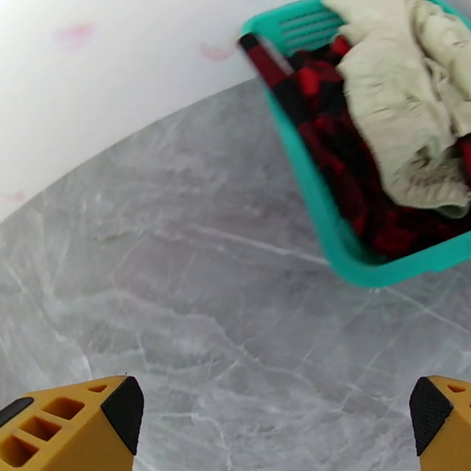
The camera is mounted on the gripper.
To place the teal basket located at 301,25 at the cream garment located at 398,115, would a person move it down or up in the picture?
down

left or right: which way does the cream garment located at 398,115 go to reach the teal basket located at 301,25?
left

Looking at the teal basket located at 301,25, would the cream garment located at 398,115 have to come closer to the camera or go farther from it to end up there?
farther

